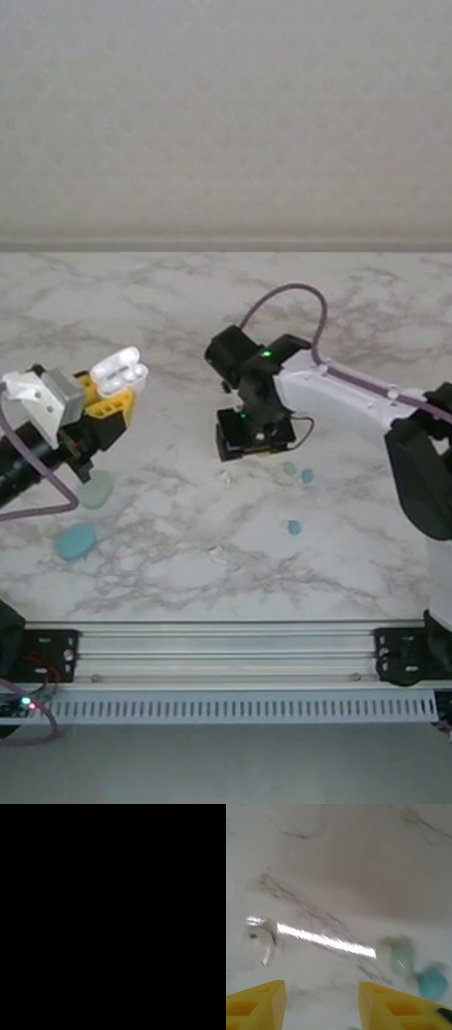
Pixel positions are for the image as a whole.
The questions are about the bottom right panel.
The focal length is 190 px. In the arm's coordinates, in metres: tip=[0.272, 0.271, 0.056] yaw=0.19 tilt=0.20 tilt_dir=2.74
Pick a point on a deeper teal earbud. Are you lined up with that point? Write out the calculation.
Deeper teal earbud: pixel (432, 983)
Where the gripper would land: (333, 944)
Error right in the picture ≈ 0.070 m
Error up in the picture ≈ -0.021 m
Picture right, in the arm's axes = (cos(yaw), sin(yaw)) = (cos(0.19), sin(0.19)) = (0.982, 0.189)
Picture up, in the arm's axes = (-sin(yaw), cos(yaw)) = (-0.189, 0.982)
Move = error right × picture right + error up × picture up = 0.070 × (0.982, 0.189) + (-0.021) × (-0.189, 0.982) = (0.073, -0.007) m
New position = tip + move = (0.272, 0.271) + (0.073, -0.007) = (0.345, 0.264) m
Length of the move = √(0.073² + (-0.007)²) = 0.073 m
Lined up (within 0.02 m)? 0.073 ≥ 0.02, so no
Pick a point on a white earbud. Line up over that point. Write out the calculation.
White earbud: pixel (262, 939)
Where the gripper would land: (333, 944)
Error right in the picture ≈ -0.052 m
Error up in the picture ≈ 0.003 m
Picture right, in the arm's axes = (cos(yaw), sin(yaw)) = (cos(0.19), sin(0.19)) = (0.982, 0.189)
Picture up, in the arm's axes = (-sin(yaw), cos(yaw)) = (-0.189, 0.982)
Move = error right × picture right + error up × picture up = -0.052 × (0.982, 0.189) + 0.003 × (-0.189, 0.982) = (-0.052, -0.007) m
New position = tip + move = (0.272, 0.271) + (-0.052, -0.007) = (0.220, 0.264) m
Length of the move = √((-0.052)² + (-0.007)²) = 0.052 m
Lined up to begin with (within 0.02 m)? 0.052 ≥ 0.02, so no
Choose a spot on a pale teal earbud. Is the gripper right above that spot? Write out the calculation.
Pale teal earbud: pixel (401, 958)
Where the gripper would land: (333, 944)
Error right in the picture ≈ 0.047 m
Error up in the picture ≈ -0.004 m
Picture right, in the arm's axes = (cos(yaw), sin(yaw)) = (cos(0.19), sin(0.19)) = (0.982, 0.189)
Picture up, in the arm's axes = (-sin(yaw), cos(yaw)) = (-0.189, 0.982)
Move = error right × picture right + error up × picture up = 0.047 × (0.982, 0.189) + (-0.004) × (-0.189, 0.982) = (0.047, 0.005) m
New position = tip + move = (0.272, 0.271) + (0.047, 0.005) = (0.319, 0.276) m
Length of the move = √(0.047² + 0.005²) = 0.047 m
Lined up (within 0.02 m)? 0.047 ≥ 0.02, so no
